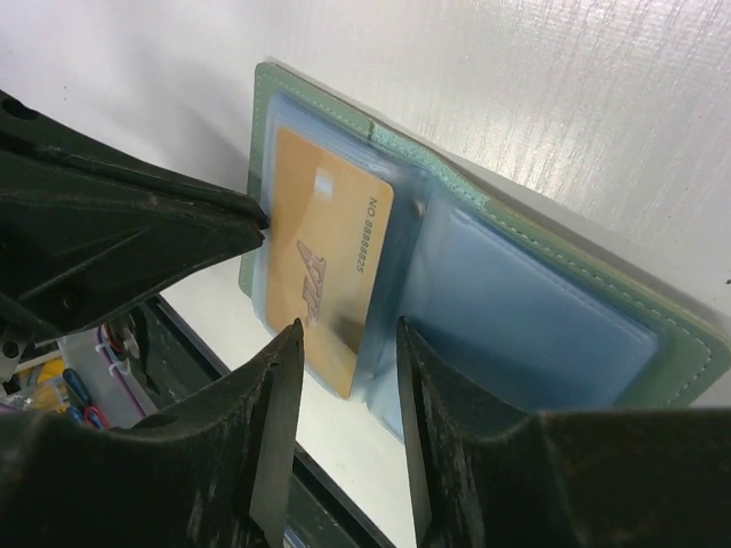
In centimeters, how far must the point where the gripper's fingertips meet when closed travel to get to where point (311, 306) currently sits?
2.4

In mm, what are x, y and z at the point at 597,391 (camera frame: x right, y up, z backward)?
(54, -27, -104)

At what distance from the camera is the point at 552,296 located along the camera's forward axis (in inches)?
4.14

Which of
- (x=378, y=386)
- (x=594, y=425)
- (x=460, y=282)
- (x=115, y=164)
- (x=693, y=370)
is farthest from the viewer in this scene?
(x=378, y=386)

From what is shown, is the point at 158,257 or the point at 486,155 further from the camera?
the point at 158,257

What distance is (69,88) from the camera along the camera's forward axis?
31.0 centimetres

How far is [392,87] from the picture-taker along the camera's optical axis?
0.126 m

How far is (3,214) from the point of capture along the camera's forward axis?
135 mm

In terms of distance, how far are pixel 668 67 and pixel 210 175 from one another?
184 millimetres

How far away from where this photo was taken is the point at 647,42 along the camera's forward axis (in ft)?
0.274

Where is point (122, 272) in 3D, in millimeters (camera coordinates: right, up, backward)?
(-90, 2, -162)

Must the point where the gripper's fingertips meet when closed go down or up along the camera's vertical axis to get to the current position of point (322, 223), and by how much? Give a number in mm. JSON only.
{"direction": "up", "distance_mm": 37}

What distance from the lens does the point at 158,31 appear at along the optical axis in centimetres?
20.3

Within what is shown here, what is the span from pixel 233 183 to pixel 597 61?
15.4 cm

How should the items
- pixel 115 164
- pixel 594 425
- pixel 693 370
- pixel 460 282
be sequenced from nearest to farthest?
pixel 594 425
pixel 693 370
pixel 460 282
pixel 115 164

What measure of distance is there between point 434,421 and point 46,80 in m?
0.409

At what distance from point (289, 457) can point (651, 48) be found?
12.3 cm

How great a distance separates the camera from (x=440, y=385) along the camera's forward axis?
0.093 meters

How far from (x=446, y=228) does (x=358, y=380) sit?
72 millimetres

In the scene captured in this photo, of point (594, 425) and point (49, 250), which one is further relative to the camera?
point (49, 250)

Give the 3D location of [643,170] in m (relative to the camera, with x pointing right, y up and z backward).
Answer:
(0.056, 0.022, -0.090)

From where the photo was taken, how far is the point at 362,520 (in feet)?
0.736

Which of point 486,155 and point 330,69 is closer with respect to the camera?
point 486,155

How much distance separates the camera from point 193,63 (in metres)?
0.192

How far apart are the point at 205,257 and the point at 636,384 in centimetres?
14.0

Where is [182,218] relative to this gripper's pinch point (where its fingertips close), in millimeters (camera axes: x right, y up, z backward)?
(-56, 39, 0)

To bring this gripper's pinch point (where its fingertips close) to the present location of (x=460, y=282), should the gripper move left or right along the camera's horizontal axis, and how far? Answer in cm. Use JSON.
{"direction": "right", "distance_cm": 3.1}
